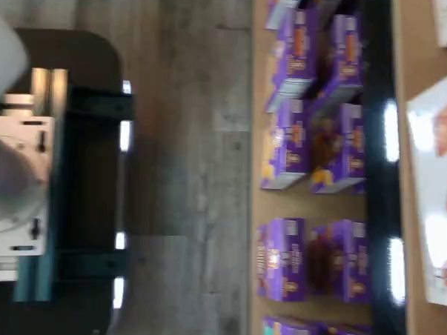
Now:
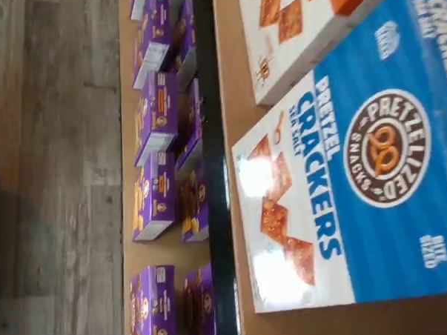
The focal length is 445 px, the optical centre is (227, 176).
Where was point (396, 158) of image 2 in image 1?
out of view
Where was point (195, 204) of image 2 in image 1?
[328, 155]
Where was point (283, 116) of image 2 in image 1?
out of view
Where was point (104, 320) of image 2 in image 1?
[232, 263]
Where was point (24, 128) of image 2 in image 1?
[159, 73]
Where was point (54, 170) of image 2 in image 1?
[187, 115]
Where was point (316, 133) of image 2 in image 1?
out of view
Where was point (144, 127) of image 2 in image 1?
[278, 71]
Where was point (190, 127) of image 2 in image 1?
[329, 69]
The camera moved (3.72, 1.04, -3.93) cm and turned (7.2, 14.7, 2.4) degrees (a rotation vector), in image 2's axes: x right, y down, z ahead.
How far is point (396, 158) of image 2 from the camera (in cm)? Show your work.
In image 1: out of view, so can't triangulate
Depth by eye ≈ 21.4 cm
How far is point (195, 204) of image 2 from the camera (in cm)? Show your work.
In image 1: (328, 155)
Lens distortion: small
Without the rotation = (328, 155) rotated by (-7.2, -14.7, -2.4) degrees = (212, 209)
Shift in x = 212 - 195 = 17 px
Pixels from centre = 212 - 227 = -15 px
Depth = (focal length × move right - pixels from centre × move ahead) / shift = (445 × 3.72 - (-15) × (-3.93)) / 17 = (1655.4 - 58.95) / 17 = 1596.45 / 17 = 93.9 cm
